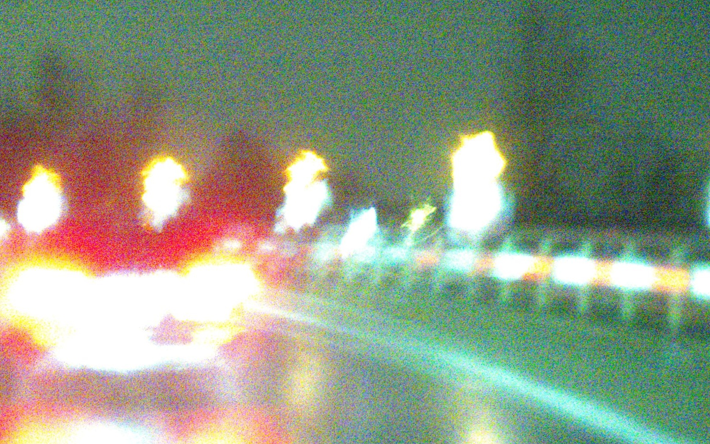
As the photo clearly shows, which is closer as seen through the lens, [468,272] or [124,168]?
[468,272]

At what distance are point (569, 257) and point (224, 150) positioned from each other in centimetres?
1910

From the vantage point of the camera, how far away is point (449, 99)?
80.8 ft

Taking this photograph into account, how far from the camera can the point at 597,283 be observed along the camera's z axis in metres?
19.8

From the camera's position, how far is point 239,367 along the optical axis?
36.2 ft

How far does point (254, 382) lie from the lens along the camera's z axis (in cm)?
1101

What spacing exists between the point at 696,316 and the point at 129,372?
8.33 m

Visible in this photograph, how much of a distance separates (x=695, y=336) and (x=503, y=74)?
7.94m

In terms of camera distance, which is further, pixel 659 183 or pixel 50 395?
pixel 659 183

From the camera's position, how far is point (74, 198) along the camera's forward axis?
4599 centimetres

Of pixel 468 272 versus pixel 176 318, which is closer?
pixel 176 318

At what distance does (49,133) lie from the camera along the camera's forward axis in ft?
150

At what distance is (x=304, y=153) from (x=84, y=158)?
1572 centimetres

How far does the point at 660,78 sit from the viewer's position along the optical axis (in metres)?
17.1

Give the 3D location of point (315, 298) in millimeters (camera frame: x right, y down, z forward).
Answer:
(-826, 1556, 31905)

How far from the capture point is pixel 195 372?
10931mm

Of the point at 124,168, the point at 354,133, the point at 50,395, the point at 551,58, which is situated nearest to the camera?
the point at 50,395

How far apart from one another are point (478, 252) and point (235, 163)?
8697mm

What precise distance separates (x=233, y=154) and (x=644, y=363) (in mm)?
23242

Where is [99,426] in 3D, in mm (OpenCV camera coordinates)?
(-1829, 1459, 11087)

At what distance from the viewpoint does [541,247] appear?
24.4 meters

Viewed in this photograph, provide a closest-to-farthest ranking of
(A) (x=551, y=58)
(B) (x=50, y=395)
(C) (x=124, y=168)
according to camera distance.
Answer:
(B) (x=50, y=395) < (A) (x=551, y=58) < (C) (x=124, y=168)

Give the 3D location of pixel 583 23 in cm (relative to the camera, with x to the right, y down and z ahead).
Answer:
(359, -310, 2424)
